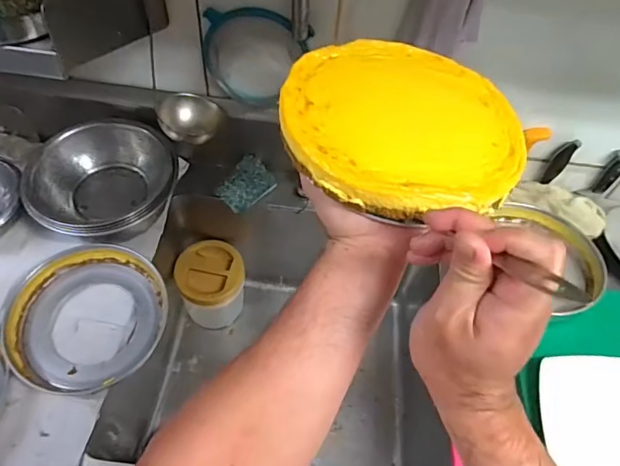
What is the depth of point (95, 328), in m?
0.735
